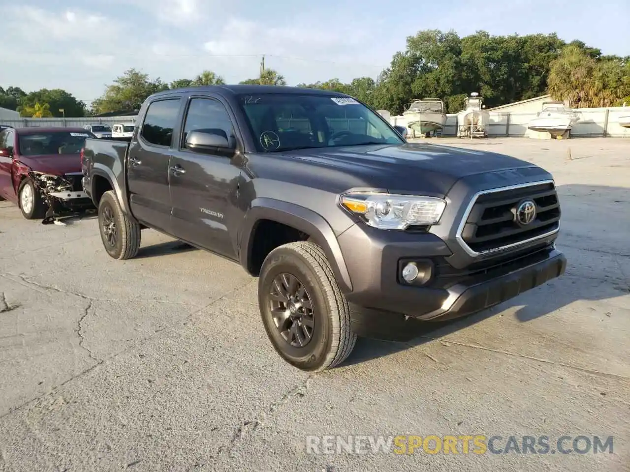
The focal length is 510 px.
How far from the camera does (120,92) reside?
7512 centimetres

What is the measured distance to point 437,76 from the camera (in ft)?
142

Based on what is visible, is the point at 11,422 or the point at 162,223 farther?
the point at 162,223

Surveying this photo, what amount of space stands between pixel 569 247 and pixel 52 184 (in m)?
7.56

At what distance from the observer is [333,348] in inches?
120

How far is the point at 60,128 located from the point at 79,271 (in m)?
5.19

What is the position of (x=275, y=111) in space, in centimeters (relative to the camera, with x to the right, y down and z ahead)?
(-32, -101, 411)

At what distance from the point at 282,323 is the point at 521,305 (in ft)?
7.31

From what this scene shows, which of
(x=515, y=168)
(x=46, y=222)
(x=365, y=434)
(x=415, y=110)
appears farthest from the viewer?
(x=415, y=110)

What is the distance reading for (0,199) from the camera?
1104 centimetres

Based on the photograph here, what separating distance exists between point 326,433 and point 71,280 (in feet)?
12.3

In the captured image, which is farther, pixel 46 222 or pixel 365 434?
pixel 46 222

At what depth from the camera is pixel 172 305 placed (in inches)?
179

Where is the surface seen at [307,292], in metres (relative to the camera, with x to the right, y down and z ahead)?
(-0.04, 0.35, 3.12)

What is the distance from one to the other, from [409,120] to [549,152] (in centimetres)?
1344

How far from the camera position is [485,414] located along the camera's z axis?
2848 millimetres

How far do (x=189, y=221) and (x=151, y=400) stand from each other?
1.75m

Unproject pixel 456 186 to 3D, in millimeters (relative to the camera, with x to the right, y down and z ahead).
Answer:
(806, -285, 2896)

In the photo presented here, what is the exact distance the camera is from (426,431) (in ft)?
8.91

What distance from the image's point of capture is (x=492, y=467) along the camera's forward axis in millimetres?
2434

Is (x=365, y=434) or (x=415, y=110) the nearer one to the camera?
(x=365, y=434)

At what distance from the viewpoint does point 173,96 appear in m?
4.82

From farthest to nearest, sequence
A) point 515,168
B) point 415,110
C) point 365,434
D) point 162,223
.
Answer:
point 415,110 → point 162,223 → point 515,168 → point 365,434
